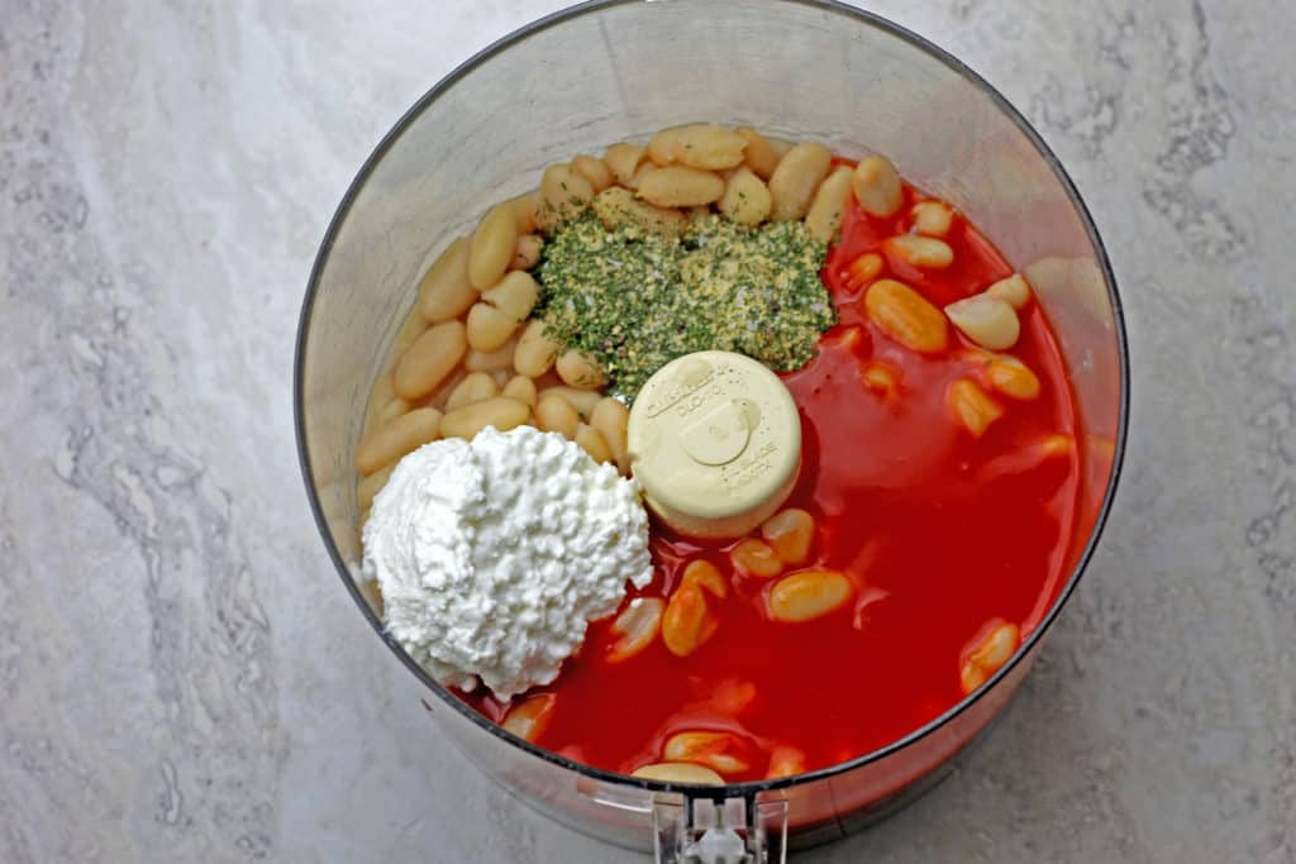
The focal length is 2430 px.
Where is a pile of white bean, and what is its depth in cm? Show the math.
Pixel: (499, 295)
Endpoints: (356, 454), (818, 144)
Apparent span = √((818 − 356)² + (454 − 144)²) = 556 px
Real span ≈ 13.4 cm
Distance from the camera = focal length × real span / apparent span = 2430 × 13.4 / 556 = 58.6 cm
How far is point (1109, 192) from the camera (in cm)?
61.6
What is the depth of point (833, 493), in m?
0.57
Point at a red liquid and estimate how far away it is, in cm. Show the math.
Pixel: (876, 531)
Endpoints: (633, 769), (1047, 329)
Apparent span = √((1047 − 633)² + (769 − 329)²) = 604 px
Real span ≈ 13.9 cm
Distance from the camera = focal length × real span / apparent span = 2430 × 13.9 / 604 = 55.9 cm
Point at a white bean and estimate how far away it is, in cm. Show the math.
Pixel: (484, 418)
Endpoints: (441, 426), (529, 409)
Apparent span = √((529 − 441)² + (426 − 409)²) = 90 px
Real span ≈ 2.1 cm
Distance from the camera = focal length × real span / apparent span = 2430 × 2.1 / 90 = 56.7 cm
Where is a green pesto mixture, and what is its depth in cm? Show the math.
Pixel: (685, 295)
Endpoints: (542, 295), (827, 292)
Apparent span = √((827 − 542)² + (295 − 292)²) = 285 px
Real span ≈ 6.8 cm
Distance from the camera = focal length × real span / apparent span = 2430 × 6.8 / 285 = 58.0 cm
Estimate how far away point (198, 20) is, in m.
0.64
